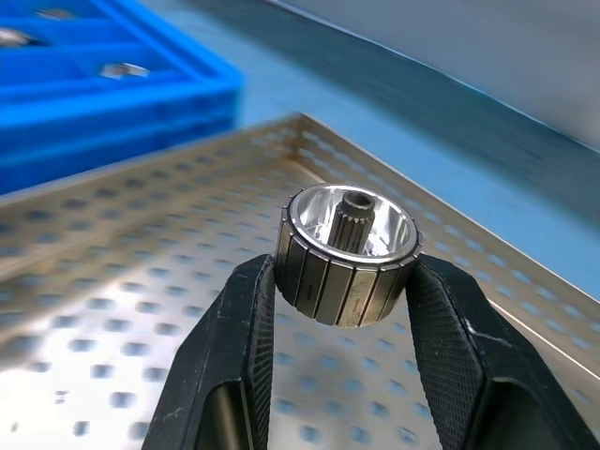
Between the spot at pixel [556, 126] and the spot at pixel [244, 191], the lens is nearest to the spot at pixel [244, 191].
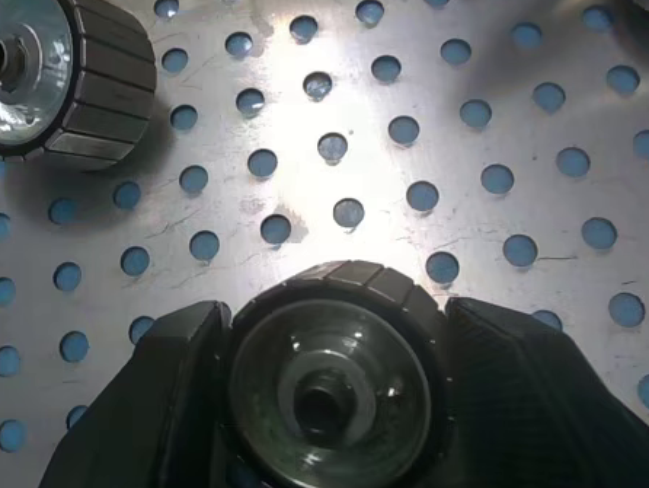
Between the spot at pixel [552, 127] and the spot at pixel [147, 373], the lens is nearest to the spot at pixel [147, 373].
